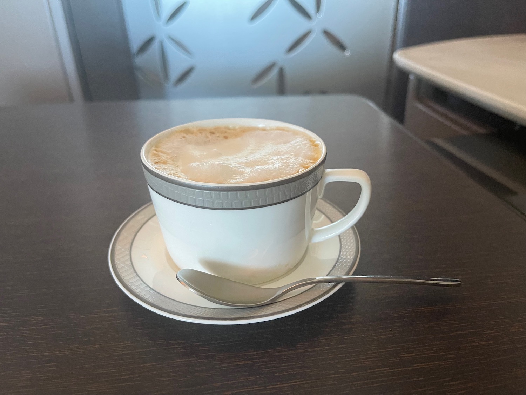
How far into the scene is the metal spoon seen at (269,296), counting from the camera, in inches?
10.4 inches
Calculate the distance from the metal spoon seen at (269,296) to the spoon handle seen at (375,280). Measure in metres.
0.056 metres
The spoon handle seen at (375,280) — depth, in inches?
10.7 inches
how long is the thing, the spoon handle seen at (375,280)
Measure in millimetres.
89 millimetres
